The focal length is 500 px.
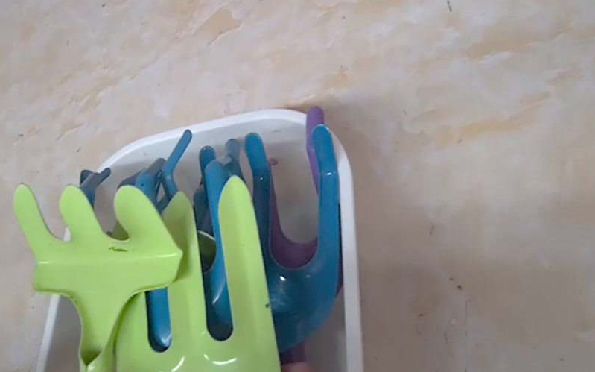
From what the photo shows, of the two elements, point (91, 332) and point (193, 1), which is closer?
point (91, 332)

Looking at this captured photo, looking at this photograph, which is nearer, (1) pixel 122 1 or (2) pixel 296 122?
(2) pixel 296 122

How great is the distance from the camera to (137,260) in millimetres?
207

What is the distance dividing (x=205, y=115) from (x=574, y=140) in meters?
0.23

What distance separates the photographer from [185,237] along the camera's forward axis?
0.695 feet

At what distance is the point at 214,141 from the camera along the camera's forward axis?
10.89 inches

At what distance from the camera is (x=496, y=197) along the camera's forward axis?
0.28 meters

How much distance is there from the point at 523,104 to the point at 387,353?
0.15m

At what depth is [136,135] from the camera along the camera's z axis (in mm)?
385

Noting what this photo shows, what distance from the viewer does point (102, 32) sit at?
0.46 metres

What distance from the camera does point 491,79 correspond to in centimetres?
31.5

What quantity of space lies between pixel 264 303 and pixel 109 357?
72 millimetres

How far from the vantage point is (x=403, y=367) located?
0.826 feet

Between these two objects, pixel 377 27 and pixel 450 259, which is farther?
pixel 377 27

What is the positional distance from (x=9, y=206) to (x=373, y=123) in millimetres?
300

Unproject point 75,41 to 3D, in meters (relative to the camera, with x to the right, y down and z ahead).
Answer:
(-0.213, -0.127, 0.467)

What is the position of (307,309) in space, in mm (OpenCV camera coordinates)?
(3, 50, 215)

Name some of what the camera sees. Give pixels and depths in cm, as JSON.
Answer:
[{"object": "storage box", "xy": [350, 337], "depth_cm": 19.9}, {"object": "rake", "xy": [97, 258], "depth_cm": 20.9}]
